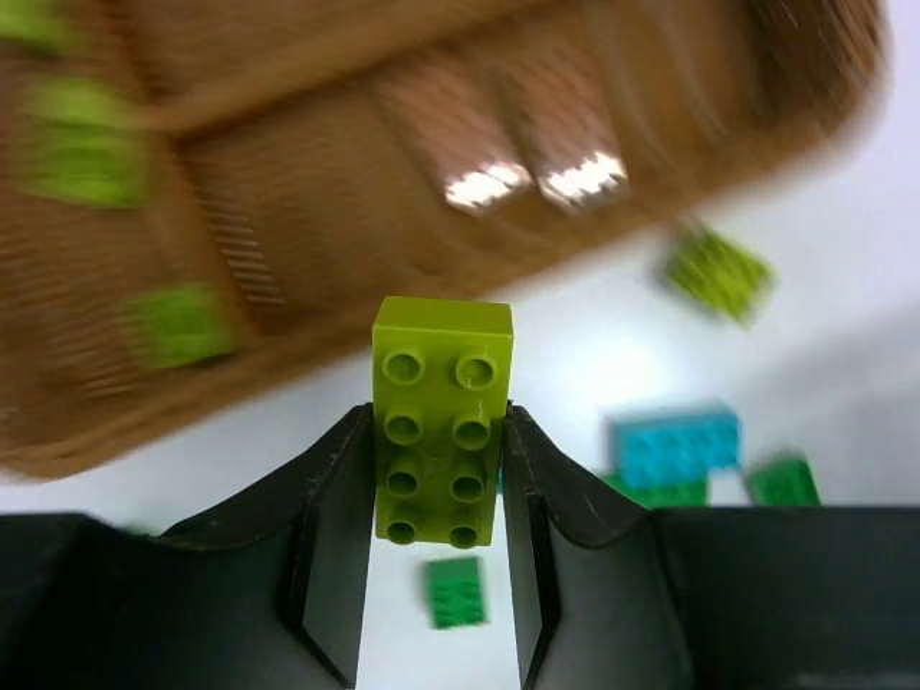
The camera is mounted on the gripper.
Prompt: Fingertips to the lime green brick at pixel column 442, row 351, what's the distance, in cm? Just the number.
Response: 3.0

